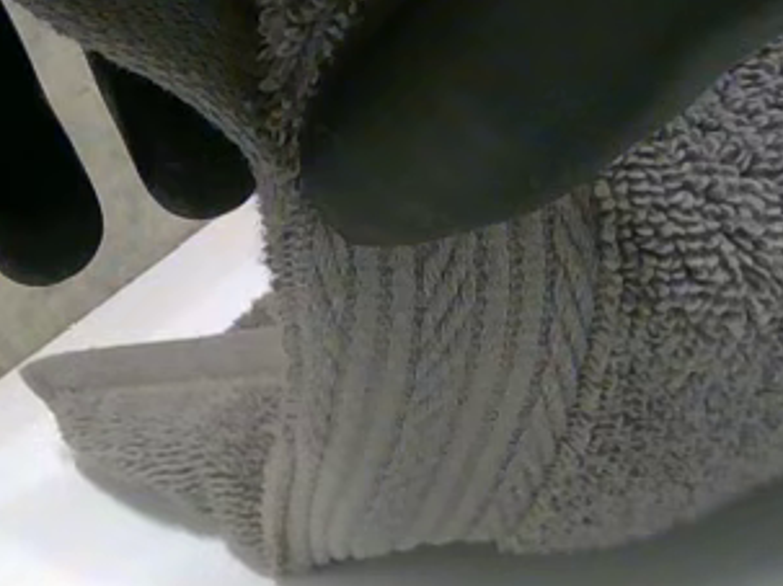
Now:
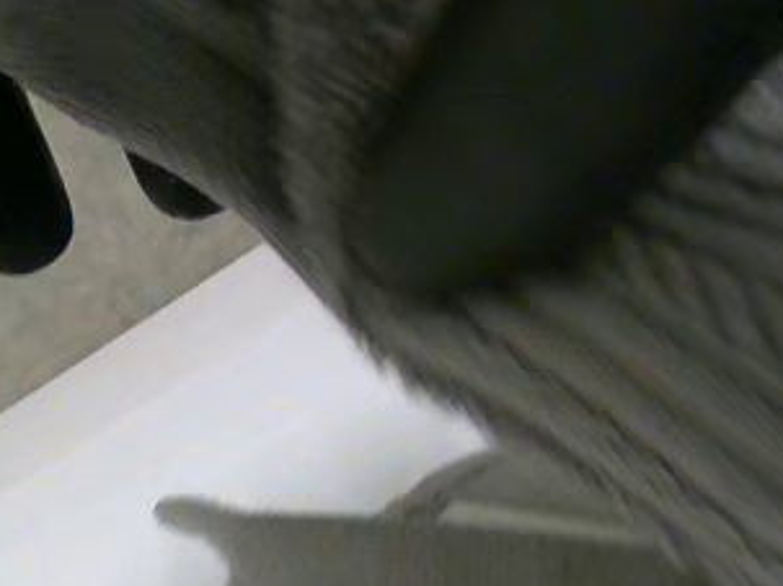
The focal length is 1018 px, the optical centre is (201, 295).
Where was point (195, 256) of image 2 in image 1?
[53, 312]
